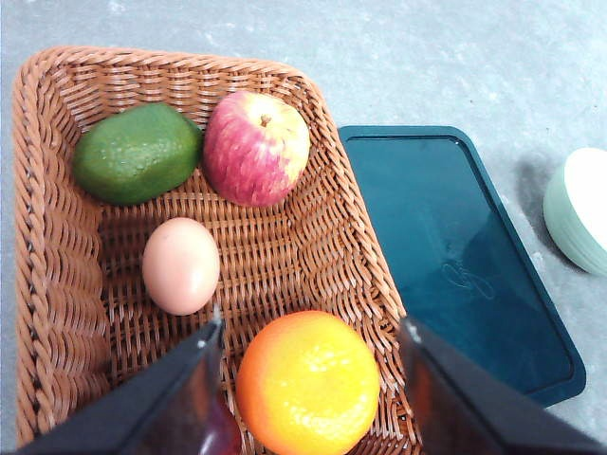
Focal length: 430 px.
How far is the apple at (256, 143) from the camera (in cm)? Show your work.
Physical size ≈ 7.5 cm
Edges: (247, 205), (264, 95)
Size in the image = √((264 − 247)² + (205 − 95)²) = 111 px
Depth = focal length × physical size / size in the image = 430 × 7.5 / 111 = 29.1 cm
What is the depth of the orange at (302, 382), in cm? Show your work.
Physical size ≈ 7.6 cm
Edges: (236, 382), (378, 382)
Size in the image = 378 − 236 = 142 px
Depth = focal length × physical size / size in the image = 430 × 7.6 / 142 = 23.0 cm
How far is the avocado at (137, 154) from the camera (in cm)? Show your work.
Physical size ≈ 8.0 cm
Edges: (76, 180), (198, 129)
Size in the image = √((198 − 76)² + (180 − 129)²) = 132 px
Depth = focal length × physical size / size in the image = 430 × 8.0 / 132 = 26.1 cm
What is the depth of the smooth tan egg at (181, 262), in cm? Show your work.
Physical size ≈ 5.7 cm
Edges: (181, 218), (181, 315)
Size in the image = 315 − 218 = 97 px
Depth = focal length × physical size / size in the image = 430 × 5.7 / 97 = 25.3 cm
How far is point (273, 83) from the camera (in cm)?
33.2
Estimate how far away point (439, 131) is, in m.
0.45
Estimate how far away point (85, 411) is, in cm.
7.9
